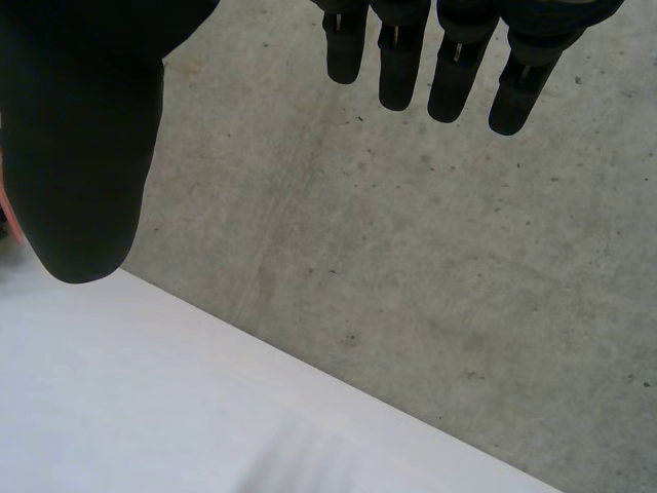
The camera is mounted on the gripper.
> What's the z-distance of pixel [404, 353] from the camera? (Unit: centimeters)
68.1 cm
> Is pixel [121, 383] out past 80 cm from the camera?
no
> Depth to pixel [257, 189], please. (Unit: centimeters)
72.7 cm
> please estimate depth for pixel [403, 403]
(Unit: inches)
26.9 in
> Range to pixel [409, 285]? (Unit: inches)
26.6 in
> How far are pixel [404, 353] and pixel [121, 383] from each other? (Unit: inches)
17.0 in
